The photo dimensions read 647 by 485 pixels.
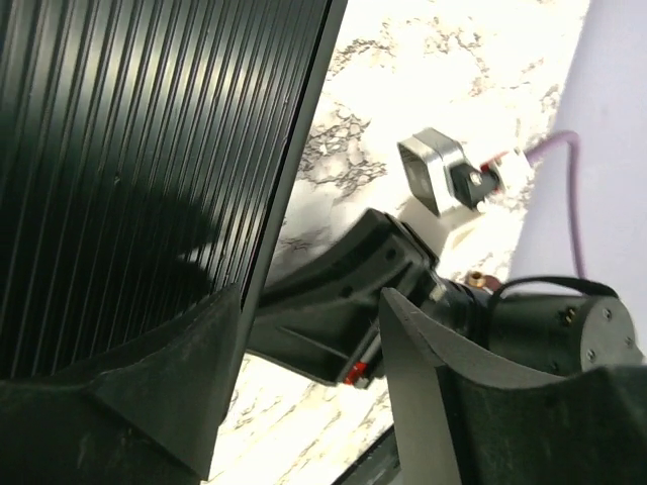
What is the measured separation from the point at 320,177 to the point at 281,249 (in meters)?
0.06

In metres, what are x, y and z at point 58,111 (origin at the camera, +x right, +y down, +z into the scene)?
(-0.068, -0.034, 0.099)

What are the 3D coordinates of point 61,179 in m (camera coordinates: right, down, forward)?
(-0.070, -0.018, 0.104)

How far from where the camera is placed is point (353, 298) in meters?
0.22

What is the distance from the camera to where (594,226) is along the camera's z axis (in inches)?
29.13

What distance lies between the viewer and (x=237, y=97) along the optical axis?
0.14m

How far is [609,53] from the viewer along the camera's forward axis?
0.68 metres

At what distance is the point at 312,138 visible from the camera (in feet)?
0.86

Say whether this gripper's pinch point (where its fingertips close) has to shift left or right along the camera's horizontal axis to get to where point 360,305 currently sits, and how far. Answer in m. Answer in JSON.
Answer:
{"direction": "right", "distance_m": 0.026}

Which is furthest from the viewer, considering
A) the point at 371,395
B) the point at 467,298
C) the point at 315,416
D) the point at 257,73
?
the point at 371,395

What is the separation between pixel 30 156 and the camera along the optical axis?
0.10 metres

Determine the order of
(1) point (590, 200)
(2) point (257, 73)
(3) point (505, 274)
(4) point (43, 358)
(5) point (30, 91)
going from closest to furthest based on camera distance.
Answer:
1. (5) point (30, 91)
2. (4) point (43, 358)
3. (2) point (257, 73)
4. (1) point (590, 200)
5. (3) point (505, 274)

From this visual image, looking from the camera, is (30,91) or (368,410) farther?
(368,410)

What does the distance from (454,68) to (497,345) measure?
0.878ft

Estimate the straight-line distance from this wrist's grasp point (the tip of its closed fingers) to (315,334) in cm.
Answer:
9.0

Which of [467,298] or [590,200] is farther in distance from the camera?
[590,200]

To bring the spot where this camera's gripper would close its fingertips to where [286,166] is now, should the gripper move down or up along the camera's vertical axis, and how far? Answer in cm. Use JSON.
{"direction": "up", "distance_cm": 5.2}

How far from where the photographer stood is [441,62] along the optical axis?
1.165ft

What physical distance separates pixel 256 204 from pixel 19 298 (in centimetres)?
8.2

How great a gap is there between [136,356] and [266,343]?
0.15 metres

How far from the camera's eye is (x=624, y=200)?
0.70 m

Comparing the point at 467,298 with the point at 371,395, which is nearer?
the point at 467,298

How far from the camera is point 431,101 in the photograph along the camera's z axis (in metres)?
0.36

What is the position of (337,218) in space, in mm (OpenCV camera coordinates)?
(9, -22, 311)

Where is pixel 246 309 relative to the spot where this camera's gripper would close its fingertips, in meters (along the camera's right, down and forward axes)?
(-0.028, 0.008, 0.022)

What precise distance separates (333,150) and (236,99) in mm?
150

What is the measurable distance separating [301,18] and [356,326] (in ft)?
0.53
